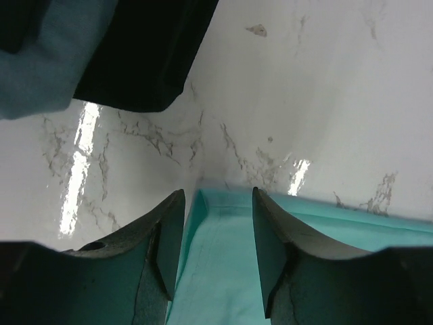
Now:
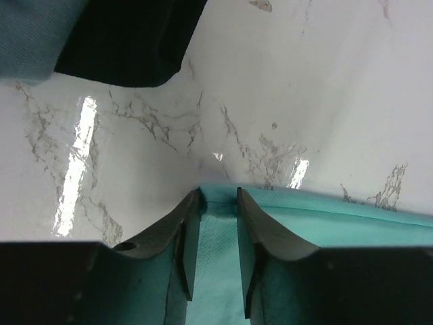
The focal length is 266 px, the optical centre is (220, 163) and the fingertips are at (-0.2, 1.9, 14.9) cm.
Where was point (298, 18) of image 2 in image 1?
[291, 41]
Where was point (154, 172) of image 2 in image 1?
[159, 184]
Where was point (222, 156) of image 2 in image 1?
[222, 169]
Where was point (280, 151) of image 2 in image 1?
[275, 162]
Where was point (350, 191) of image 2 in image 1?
[342, 198]
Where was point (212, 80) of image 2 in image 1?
[212, 100]
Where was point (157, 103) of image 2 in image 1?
[162, 122]
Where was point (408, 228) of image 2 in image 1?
[399, 232]
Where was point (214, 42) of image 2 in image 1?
[214, 66]
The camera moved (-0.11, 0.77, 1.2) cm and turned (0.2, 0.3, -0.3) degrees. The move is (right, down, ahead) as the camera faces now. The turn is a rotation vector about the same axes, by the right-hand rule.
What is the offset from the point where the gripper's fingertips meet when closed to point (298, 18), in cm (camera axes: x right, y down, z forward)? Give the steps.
In image 1: (291, 41)
Lens distortion: small
With the camera's turn undone = (291, 41) rotated by (-0.2, -0.3, 0.3) degrees = (290, 43)
Parallax in y = 43 − 18 = 25 px
Pixels from centre = 43 − 163 = -120 px
Depth = (focal length × move down − pixels from centre × move ahead) / parallax = (266 × 0.77 − (-120) × 1.2) / 25 = (204.82 − (-144)) / 25 = 348.82 / 25 = 14.0 cm
Right of the camera = (x − centre x) × depth / focal length = (298 − 220) × 14.0 / 266 = 4.1 cm
Down from the camera = (y − centre y) × depth / focal length = (18 − 163) × 14.0 / 266 = -7.6 cm
Offset = (right, down, depth) − fingertips = (4.1, -7.6, 14.0) − (-0.2, 1.9, 14.9) = (4.3, -9.5, -0.9) cm
Between the fingers? no
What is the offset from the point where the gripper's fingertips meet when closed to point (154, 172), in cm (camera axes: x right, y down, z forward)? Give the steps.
In image 1: (159, 184)
Lens distortion: small
With the camera's turn undone = (159, 184) rotated by (-0.2, -0.3, 0.3) degrees = (157, 185)
Parallax in y = 185 − 172 = 13 px
Pixels from centre = 185 − 163 = 22 px
Depth = (focal length × move down − pixels from centre × move ahead) / parallax = (266 × 0.77 − 22 × 1.2) / 13 = (204.82 − 26.4) / 13 = 178.42 / 13 = 13.7 cm
Right of the camera = (x − centre x) × depth / focal length = (154 − 220) × 13.7 / 266 = -3.4 cm
Down from the camera = (y − centre y) × depth / focal length = (172 − 163) × 13.7 / 266 = 0.5 cm
Offset = (right, down, depth) − fingertips = (-3.4, 0.5, 13.7) − (-0.2, 1.9, 14.9) = (-3.2, -1.4, -1.2) cm
Between the fingers? maybe
